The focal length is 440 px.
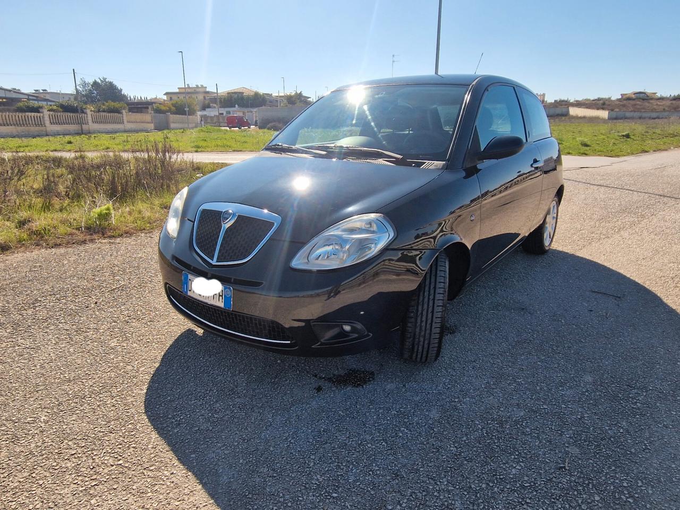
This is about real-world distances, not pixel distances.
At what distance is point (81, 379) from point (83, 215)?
372cm

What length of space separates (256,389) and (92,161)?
806 cm

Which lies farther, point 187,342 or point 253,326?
point 187,342

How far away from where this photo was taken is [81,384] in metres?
2.33

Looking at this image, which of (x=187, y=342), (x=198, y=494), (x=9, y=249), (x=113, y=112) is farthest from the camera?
(x=113, y=112)

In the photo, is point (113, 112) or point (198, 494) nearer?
point (198, 494)

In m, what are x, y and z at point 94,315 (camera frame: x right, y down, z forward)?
(-1.74, 0.43, 3.10)

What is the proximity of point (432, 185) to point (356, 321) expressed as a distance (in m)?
0.89

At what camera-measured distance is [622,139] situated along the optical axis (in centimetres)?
2181

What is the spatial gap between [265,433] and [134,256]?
10.2ft

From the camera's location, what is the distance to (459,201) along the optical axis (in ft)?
8.21

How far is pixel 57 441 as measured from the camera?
75.8 inches

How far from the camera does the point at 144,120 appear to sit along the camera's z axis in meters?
46.4

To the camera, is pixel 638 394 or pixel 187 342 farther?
pixel 187 342

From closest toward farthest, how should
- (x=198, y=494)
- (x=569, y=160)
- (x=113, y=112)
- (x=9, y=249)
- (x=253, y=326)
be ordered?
(x=198, y=494), (x=253, y=326), (x=9, y=249), (x=569, y=160), (x=113, y=112)

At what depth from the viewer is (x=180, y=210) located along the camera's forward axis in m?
2.58

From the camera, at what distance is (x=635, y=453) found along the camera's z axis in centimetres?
188

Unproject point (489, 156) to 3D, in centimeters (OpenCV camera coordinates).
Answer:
(95, -63, 279)

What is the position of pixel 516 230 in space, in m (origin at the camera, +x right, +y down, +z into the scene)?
(1.41, -0.20, 3.48)

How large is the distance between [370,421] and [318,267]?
0.78 m

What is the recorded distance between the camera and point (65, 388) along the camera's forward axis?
230 centimetres

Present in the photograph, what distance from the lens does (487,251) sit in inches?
117

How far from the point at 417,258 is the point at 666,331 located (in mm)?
2039
